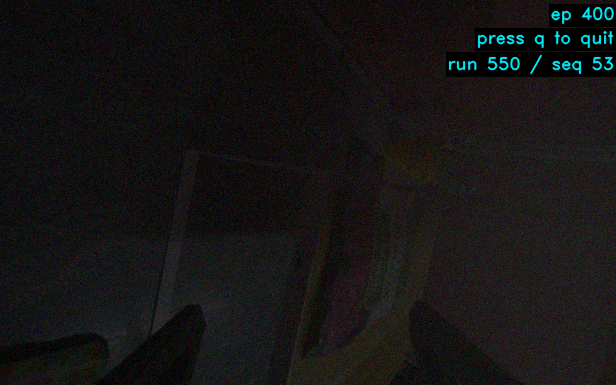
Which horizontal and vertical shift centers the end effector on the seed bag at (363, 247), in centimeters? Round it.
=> right: 3 cm, up: 1 cm
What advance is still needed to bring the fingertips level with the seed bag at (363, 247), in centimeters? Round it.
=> 3 cm
